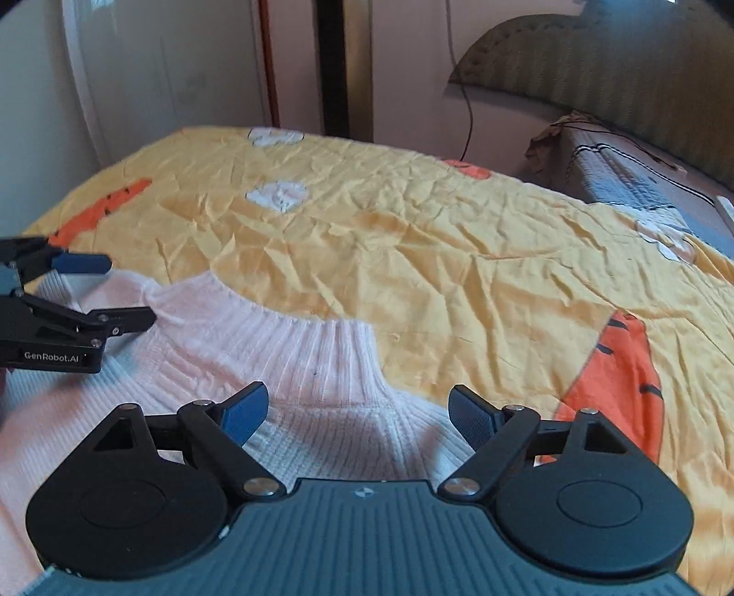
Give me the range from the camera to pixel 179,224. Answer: 0.309 meters
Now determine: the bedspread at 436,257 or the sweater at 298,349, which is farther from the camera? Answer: The bedspread
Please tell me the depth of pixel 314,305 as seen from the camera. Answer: 0.231 meters
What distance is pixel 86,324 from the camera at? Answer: 0.152 meters
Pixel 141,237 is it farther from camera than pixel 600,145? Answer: No
